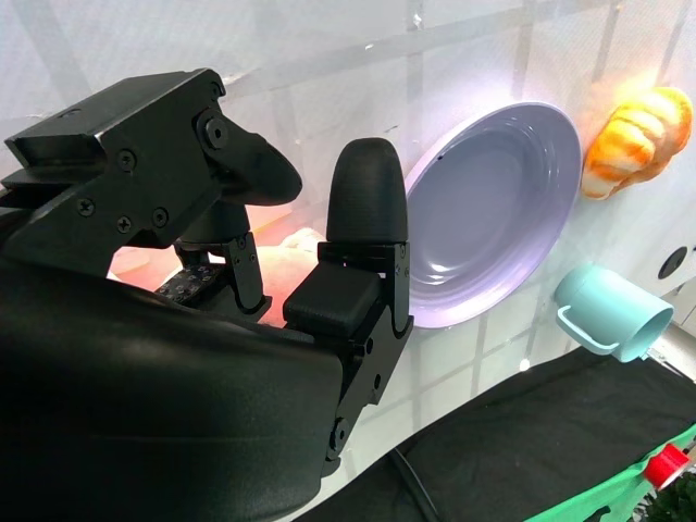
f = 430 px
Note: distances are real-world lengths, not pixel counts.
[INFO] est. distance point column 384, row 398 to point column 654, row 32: 42cm
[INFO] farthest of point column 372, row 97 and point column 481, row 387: point column 481, row 387
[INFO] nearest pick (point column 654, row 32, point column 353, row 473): point column 654, row 32
